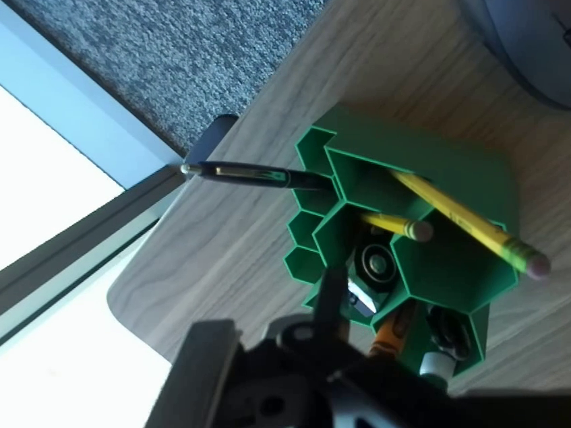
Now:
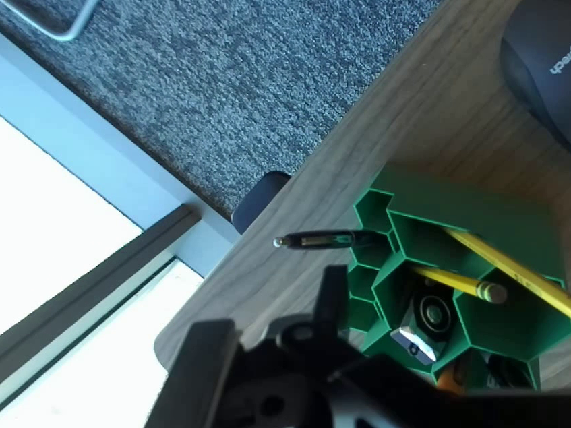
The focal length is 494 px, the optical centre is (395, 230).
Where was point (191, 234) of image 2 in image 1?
[175, 196]
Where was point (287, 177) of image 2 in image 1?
[235, 119]
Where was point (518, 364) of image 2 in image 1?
[459, 316]
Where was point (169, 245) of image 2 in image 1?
[152, 205]
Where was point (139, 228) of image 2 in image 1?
[121, 188]
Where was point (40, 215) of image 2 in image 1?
[19, 171]
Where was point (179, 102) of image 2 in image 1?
[163, 58]
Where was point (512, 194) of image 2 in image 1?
[469, 141]
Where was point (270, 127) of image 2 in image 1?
[256, 87]
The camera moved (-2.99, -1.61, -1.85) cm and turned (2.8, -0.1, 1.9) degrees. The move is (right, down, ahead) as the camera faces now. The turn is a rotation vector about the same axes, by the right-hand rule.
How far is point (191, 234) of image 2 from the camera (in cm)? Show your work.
Same point in image 1: (175, 196)
Lens distortion: small
Without the rotation = (175, 196) rotated by (-2.8, 0.1, -1.9) degrees = (176, 227)
Parallax in x = 176 - 191 = -15 px
Pixels from centre = 176 - 395 = -219 px
Depth = (focal length × move right - pixels from centre × move ahead) / parallax = (494 × (-2.99) - (-219) × (-1.85)) / (-15) = (-1477.06 - 405.15) / (-15) = -1882.21 / (-15) = 125.5 cm
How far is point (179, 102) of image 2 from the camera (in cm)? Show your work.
Same point in image 1: (163, 58)
Lens distortion: small
Without the rotation = (163, 58) rotated by (-2.8, 0.1, -1.9) degrees = (162, 92)
Parallax in x = 162 - 179 = -17 px
Pixels from centre = 162 - 395 = -233 px
Depth = (focal length × move right - pixels from centre × move ahead) / parallax = (494 × (-2.99) - (-233) × (-1.85)) / (-17) = (-1477.06 - 431.05) / (-17) = -1908.11 / (-17) = 112.2 cm
